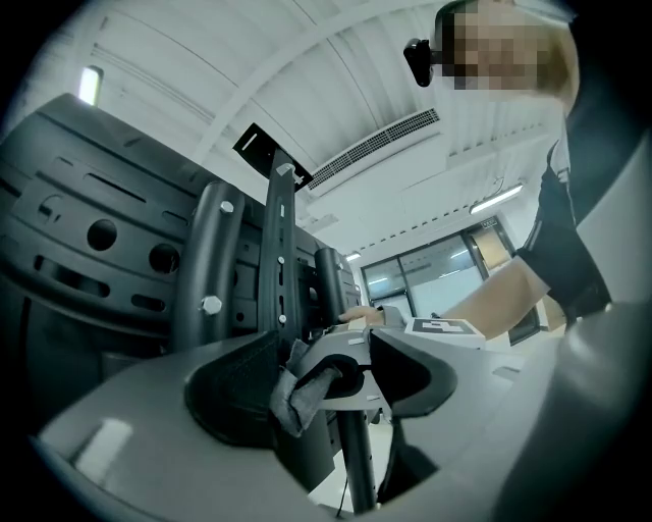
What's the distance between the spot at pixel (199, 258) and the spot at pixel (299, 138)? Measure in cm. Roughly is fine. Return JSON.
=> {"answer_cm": 161}
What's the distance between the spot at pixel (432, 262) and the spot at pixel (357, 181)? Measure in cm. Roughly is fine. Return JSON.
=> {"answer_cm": 289}
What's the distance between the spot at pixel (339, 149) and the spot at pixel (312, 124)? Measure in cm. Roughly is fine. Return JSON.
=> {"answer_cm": 38}
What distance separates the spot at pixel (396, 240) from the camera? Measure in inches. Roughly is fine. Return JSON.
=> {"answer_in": 132}
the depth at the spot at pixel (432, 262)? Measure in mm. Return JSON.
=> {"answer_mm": 3158}
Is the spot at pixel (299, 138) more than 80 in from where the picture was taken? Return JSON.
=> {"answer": false}
